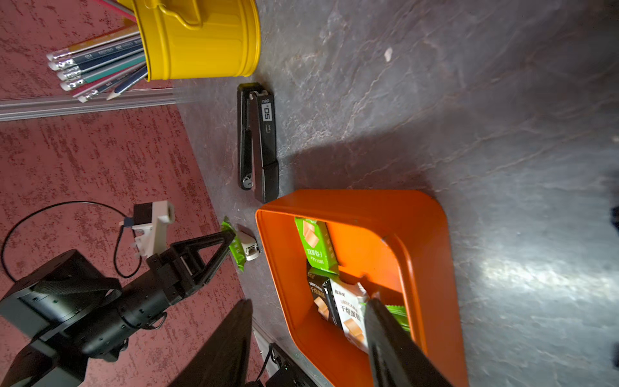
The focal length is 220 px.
**What is the Euclidean distance from the gripper fingertips to the green packet at pixel (235, 249)? Answer in centimetres. No need to be exact. Digits only.**
29

**Along the approach vector, what's the offset from the TCP to the box at pixel (312, 229)? Answer in centimetres. No need to be exact. Digits only.**
14

